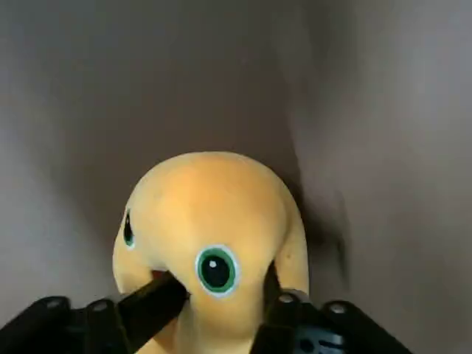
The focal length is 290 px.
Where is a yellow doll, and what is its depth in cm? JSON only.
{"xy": [210, 217], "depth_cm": 12.6}
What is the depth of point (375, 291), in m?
0.20
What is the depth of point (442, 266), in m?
0.20
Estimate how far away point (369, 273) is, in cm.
19.8
